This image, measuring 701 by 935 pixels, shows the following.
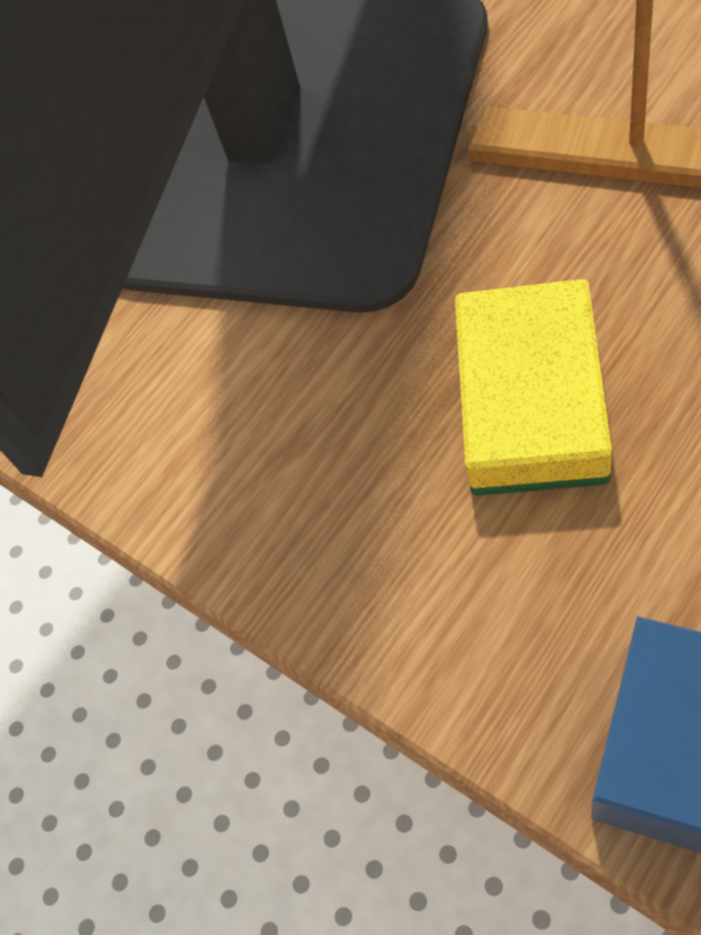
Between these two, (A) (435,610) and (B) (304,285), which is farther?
(B) (304,285)

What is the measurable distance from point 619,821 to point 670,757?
0.032m

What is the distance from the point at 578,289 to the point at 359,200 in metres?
0.130

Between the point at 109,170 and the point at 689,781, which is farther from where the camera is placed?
the point at 109,170

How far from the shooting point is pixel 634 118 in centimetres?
51.1

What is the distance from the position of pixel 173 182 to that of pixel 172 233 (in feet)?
0.116

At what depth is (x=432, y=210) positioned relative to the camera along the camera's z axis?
534 mm

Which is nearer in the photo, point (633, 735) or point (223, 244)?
point (633, 735)

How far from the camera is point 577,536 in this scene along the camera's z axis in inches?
17.56

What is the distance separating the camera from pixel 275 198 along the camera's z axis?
1.819ft

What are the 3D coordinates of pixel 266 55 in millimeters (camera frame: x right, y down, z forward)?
(-42, -203, 541)

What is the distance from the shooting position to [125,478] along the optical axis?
500mm

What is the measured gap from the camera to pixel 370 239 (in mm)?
530

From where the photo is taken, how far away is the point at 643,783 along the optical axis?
0.363 m

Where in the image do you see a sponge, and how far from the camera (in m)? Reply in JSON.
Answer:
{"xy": [531, 389], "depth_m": 0.453}

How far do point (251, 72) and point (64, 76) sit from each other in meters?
0.184

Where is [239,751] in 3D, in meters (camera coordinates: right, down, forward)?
(-0.115, 0.294, 1.133)

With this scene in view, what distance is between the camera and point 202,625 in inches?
47.67
